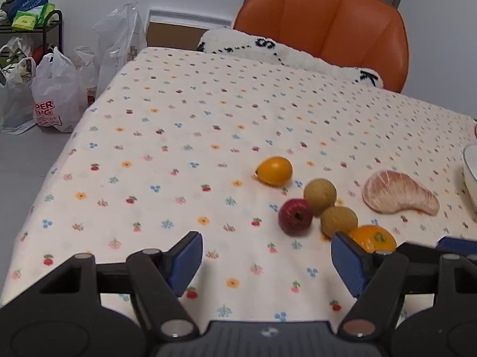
The camera sees the red fruit near (294,217) at a depth of 20.6 centimetres.
The red fruit near (294,217) measures 2.4 centimetres across.
